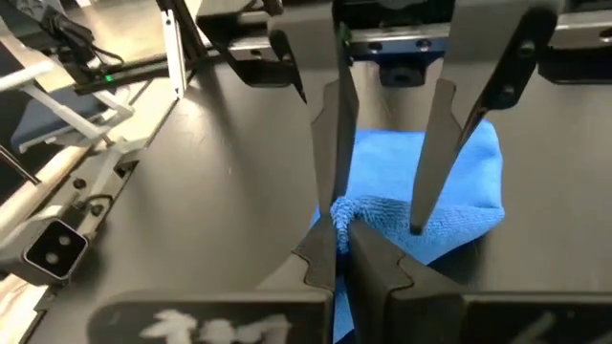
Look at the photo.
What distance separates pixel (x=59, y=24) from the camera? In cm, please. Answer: 56.1 centimeters
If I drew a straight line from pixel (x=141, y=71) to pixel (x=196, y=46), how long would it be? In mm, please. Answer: 134 millimeters
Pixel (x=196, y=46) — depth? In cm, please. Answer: 56.7 centimeters
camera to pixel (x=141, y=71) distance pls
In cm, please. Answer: 60.7 centimeters
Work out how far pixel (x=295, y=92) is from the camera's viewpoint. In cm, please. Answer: 43.2 centimeters
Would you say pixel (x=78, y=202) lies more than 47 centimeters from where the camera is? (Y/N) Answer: N
